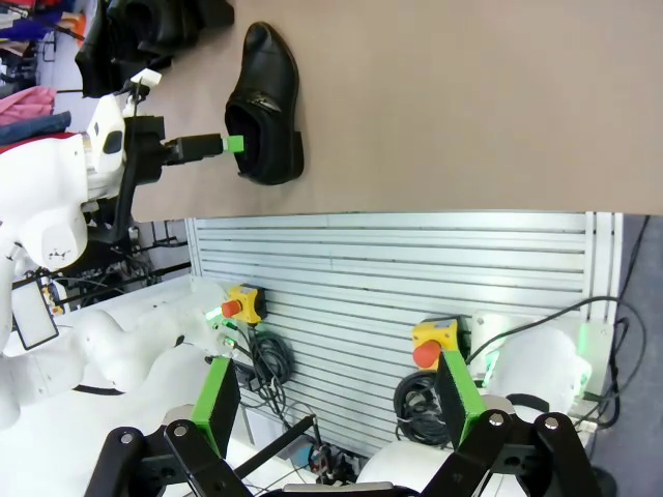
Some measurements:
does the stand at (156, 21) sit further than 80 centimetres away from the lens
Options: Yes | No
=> No
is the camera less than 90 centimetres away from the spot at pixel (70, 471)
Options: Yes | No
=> No
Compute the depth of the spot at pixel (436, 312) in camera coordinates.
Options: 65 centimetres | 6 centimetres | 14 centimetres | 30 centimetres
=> 65 centimetres
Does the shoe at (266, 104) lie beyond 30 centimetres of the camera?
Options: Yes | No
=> Yes
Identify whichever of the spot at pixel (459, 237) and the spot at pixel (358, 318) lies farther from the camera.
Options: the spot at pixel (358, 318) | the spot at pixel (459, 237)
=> the spot at pixel (358, 318)
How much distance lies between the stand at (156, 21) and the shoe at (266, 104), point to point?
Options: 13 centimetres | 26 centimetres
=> 26 centimetres
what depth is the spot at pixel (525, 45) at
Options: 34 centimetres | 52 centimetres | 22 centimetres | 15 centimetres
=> 34 centimetres
